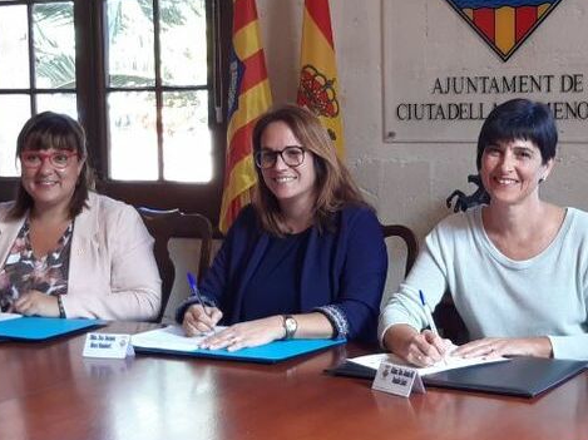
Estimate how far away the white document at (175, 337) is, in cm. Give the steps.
Endpoints: (131, 344), (221, 350)
Actual size ≈ 17.3 cm
Size in the image = √((221 - 131)² + (350 - 344)²) = 90 px
Focal length ≈ 1150 px
Depth = focal length · actual size / size in the image = 1150 · 17.3 / 90 = 221.1 cm
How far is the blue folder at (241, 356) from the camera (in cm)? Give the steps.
Endpoints: (136, 355), (339, 346)
Actual size ≈ 37.1 cm
Size in the image = √((339 - 136)² + (355 - 346)²) = 203 px
Depth = focal length · actual size / size in the image = 1150 · 37.1 / 203 = 210.2 cm
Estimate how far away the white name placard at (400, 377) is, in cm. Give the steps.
Endpoints: (373, 378), (422, 389)
Actual size ≈ 7.9 cm
Size in the image = √((422 - 373)² + (389 - 378)²) = 50 px
Depth = focal length · actual size / size in the image = 1150 · 7.9 / 50 = 181.7 cm
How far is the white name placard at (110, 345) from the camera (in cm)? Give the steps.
Endpoints: (82, 346), (132, 349)
Actual size ≈ 9.2 cm
Size in the image = √((132 - 82)² + (349 - 346)²) = 50 px
Depth = focal length · actual size / size in the image = 1150 · 9.2 / 50 = 211.6 cm
